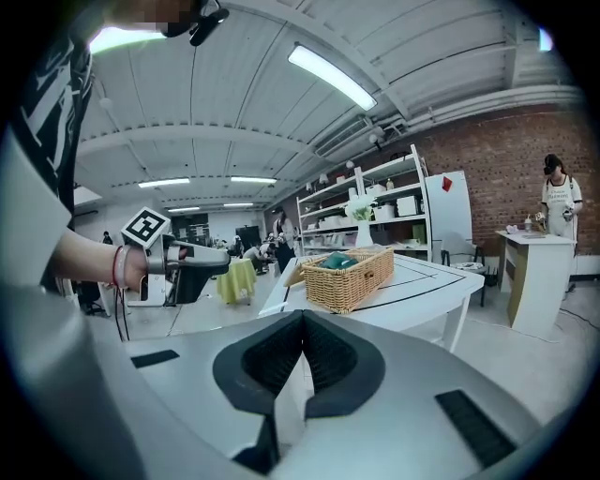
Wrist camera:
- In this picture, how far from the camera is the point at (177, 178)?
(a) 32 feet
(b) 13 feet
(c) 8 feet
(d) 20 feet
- (c) 8 feet
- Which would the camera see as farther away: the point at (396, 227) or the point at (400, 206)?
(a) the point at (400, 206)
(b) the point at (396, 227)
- (b) the point at (396, 227)
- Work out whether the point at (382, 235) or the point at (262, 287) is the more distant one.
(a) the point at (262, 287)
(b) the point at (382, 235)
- (a) the point at (262, 287)
